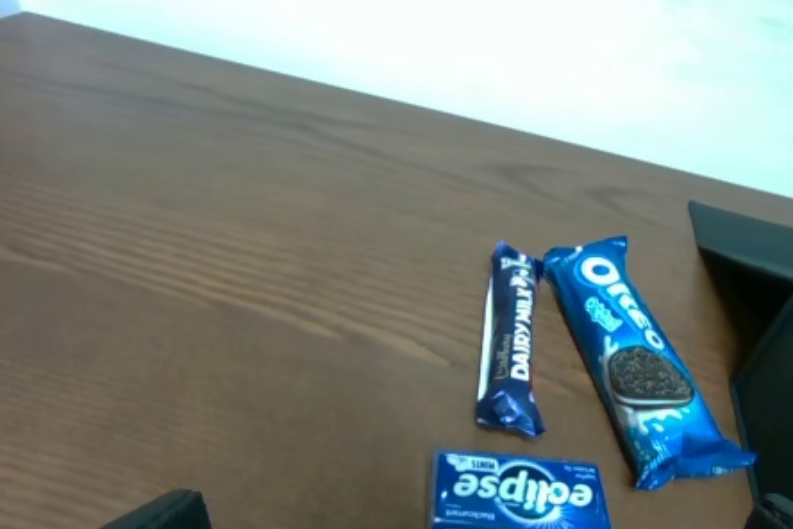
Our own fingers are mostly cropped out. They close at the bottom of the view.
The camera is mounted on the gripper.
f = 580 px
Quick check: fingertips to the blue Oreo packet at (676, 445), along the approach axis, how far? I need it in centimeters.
14.6 centimeters.
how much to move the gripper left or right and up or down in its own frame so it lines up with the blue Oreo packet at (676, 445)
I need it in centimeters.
9.6 centimeters right, 10.0 centimeters down.
